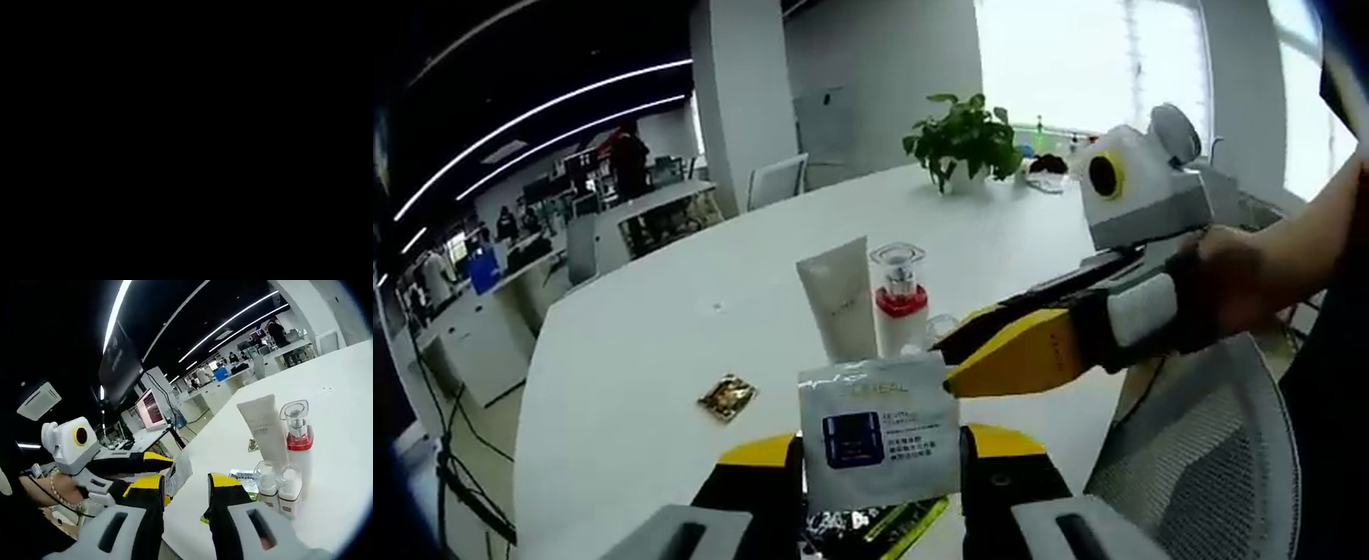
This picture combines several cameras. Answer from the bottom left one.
Taking depth into account, what's the distance between the green-and-black sachet at (244, 476) and the white tube at (265, 431)? Reply in plain English.
=> The distance is about 6.7 in.
Taking depth into account, what's the distance between pixel (284, 467) and pixel (273, 471)? Reply in plain English.
=> The distance is about 0.5 in.
Taking depth into account, what's the distance between pixel (215, 363) and pixel (285, 392)? Reply in plain English.
=> The distance is about 207.0 in.
Taking depth into account, what's the distance between pixel (192, 370) and pixel (200, 336)? Reply in plain English.
=> The distance is about 61.1 in.
